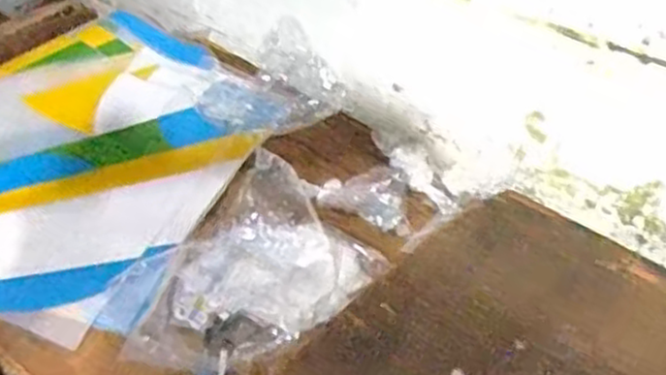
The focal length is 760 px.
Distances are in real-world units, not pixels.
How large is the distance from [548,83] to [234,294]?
0.467 m

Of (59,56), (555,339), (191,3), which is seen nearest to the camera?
(555,339)

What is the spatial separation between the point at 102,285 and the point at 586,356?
0.549 m

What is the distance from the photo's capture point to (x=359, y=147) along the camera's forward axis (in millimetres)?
1147

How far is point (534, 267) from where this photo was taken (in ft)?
3.003

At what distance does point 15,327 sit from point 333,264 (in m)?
0.365

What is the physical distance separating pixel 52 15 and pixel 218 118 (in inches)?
17.47

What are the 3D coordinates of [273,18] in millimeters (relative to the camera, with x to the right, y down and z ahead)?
(-92, -263, 1190)

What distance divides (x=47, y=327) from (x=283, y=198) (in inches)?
12.45

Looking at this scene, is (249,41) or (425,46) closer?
(425,46)

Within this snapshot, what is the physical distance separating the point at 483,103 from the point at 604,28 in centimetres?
21.3

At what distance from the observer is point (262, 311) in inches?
35.22

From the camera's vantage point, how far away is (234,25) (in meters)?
1.278

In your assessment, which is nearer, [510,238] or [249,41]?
[510,238]

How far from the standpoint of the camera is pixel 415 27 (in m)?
1.036

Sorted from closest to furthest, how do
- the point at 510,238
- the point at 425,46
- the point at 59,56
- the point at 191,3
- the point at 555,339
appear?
the point at 555,339, the point at 510,238, the point at 425,46, the point at 59,56, the point at 191,3

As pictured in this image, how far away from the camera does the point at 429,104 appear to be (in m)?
1.099

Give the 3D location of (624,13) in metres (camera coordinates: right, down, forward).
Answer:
(0.320, -0.192, 0.843)

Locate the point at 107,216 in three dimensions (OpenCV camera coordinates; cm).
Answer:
(-29.4, 3.8, 98.7)

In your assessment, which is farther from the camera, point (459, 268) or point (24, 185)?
point (24, 185)

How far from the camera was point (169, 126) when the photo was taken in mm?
1130

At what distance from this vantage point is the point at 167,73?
1.193 m

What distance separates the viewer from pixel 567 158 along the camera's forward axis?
3.256 ft
